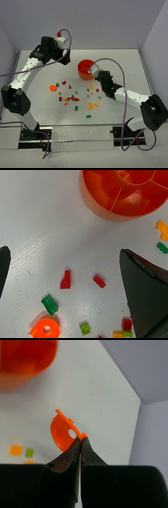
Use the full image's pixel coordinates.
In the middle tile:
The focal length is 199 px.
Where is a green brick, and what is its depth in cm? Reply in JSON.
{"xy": [48, 304], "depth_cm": 35.9}
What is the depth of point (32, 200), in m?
0.388
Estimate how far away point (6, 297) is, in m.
0.370
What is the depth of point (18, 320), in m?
0.368
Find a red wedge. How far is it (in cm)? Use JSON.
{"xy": [66, 280], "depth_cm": 36.5}
